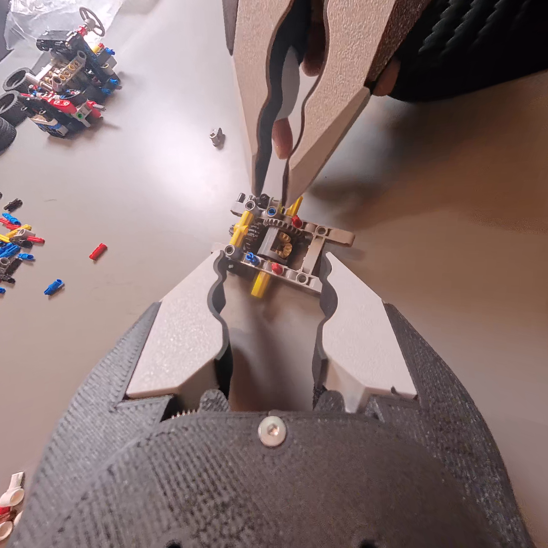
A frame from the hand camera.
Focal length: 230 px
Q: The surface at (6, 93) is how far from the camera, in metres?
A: 0.289m
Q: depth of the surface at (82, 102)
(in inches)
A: 9.5in
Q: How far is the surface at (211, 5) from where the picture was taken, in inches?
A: 11.4in
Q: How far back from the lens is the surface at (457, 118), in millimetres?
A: 169mm
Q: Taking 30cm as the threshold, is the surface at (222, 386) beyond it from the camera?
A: no
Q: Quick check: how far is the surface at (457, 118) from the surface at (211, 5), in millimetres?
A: 331mm
